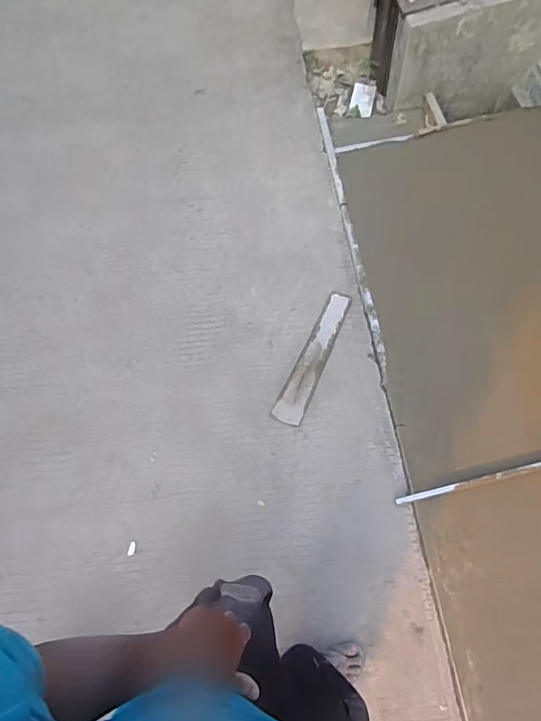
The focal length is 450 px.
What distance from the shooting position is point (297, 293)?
5.430 feet

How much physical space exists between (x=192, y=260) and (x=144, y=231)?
10.49 inches

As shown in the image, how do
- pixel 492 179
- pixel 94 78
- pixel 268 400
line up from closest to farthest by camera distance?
pixel 268 400 < pixel 492 179 < pixel 94 78

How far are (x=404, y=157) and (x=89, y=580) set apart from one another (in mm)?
1897

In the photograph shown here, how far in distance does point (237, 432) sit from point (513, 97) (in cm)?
196.9

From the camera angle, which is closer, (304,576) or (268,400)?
(304,576)

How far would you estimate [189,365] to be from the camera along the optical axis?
1.541 m

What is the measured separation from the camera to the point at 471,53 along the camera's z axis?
6.540 feet

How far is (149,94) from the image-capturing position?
224.5cm

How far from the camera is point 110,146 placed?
6.851 feet

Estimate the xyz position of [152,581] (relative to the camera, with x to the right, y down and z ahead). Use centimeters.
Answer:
(-33.3, 62.4, 121.6)

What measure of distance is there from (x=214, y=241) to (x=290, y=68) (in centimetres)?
108.7

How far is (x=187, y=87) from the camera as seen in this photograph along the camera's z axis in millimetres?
2295

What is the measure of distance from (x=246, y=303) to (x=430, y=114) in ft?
4.184

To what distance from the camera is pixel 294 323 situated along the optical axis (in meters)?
1.596

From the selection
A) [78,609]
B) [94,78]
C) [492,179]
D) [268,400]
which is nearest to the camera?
[78,609]

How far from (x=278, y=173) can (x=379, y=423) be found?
117.1 cm

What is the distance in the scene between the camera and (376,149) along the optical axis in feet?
6.363

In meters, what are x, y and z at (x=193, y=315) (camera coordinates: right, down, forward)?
(-0.274, -0.156, 1.625)

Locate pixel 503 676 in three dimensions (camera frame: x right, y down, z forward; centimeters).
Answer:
(62.7, 85.4, 113.6)

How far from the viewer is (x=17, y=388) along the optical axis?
1.564 meters

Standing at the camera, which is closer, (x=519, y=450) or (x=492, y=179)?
(x=519, y=450)
